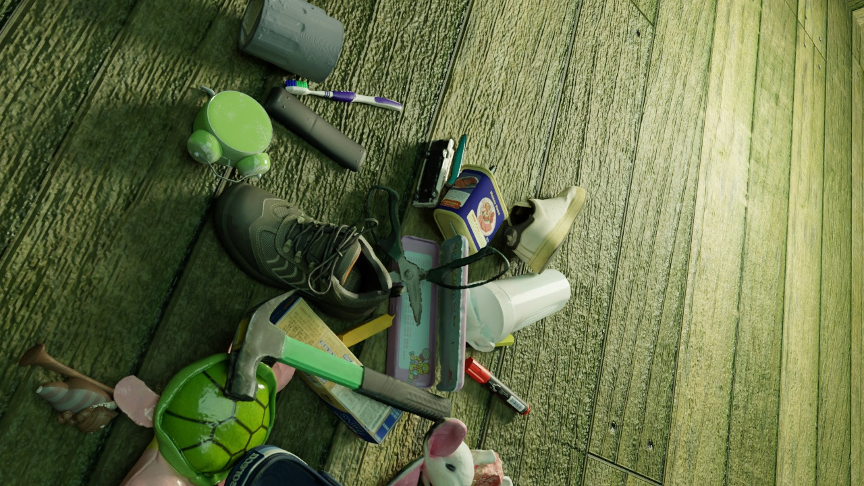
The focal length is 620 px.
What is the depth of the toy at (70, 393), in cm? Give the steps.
Edges: (21, 356), (116, 416)
Real size parallel to the image plane ~ 10.6 cm
Size in the image = sqrt((116 - 21)**2 + (416 - 356)**2) = 112 px
Distance = focal length * real size / size in the image = 620 * 10.6 / 112 = 58.7 cm
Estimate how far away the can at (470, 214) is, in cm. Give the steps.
Edges: (489, 169), (444, 238)
Real size parallel to the image plane ~ 12.2 cm
Size in the image = sqrt((489 - 444)**2 + (238 - 169)**2) = 82 px
Distance = focal length * real size / size in the image = 620 * 12.2 / 82 = 92.2 cm
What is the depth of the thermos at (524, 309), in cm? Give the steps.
Edges: (466, 324), (570, 291)
Real size parallel to the image plane ~ 16.8 cm
Size in the image = sqrt((570 - 466)**2 + (324 - 291)**2) = 109 px
Distance = focal length * real size / size in the image = 620 * 16.8 / 109 = 95.6 cm
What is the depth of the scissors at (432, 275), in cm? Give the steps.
Edges: (369, 189), (509, 269)
Real size parallel to the image plane ~ 21.5 cm
Size in the image = sqrt((509 - 369)**2 + (269 - 189)**2) = 161 px
Distance = focal length * real size / size in the image = 620 * 21.5 / 161 = 82.8 cm
